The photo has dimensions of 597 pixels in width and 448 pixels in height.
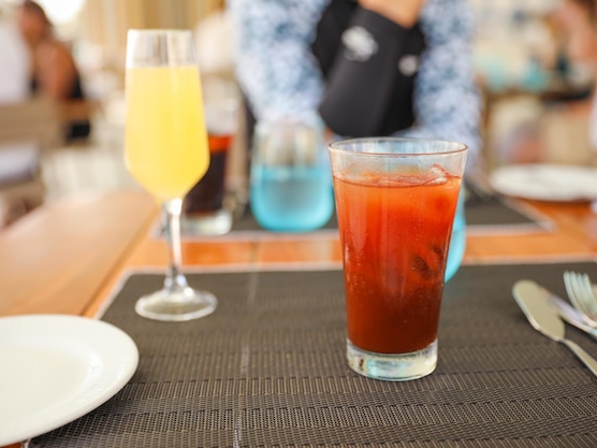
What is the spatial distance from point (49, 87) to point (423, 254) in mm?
4146

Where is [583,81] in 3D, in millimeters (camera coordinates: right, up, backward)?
(2203, 1104, -4766)

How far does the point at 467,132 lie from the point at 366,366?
1145 mm

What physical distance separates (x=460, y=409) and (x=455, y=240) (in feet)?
0.96

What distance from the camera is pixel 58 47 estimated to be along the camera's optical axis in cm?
431

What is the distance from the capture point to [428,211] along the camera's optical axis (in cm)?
52

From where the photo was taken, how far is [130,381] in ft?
1.73

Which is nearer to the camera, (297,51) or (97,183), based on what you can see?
(297,51)

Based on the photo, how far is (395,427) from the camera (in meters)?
0.46

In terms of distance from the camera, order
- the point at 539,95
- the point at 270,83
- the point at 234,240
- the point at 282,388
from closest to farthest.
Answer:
the point at 282,388
the point at 234,240
the point at 270,83
the point at 539,95

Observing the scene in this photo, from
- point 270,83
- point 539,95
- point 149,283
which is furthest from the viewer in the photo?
point 539,95

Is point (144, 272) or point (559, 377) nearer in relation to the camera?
point (559, 377)

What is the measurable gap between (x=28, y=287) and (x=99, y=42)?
8498 millimetres

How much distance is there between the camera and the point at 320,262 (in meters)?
0.87

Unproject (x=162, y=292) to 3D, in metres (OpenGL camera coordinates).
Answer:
(-0.16, -0.08, -0.74)

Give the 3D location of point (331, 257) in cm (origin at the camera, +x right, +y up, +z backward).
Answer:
(5, -5, -90)

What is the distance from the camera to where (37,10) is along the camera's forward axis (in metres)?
4.24

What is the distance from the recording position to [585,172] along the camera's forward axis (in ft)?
4.50

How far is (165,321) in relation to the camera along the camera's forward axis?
664 mm

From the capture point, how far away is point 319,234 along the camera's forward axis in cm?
101

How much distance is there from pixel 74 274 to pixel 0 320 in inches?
8.7

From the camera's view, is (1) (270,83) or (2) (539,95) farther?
(2) (539,95)

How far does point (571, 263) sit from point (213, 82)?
300cm
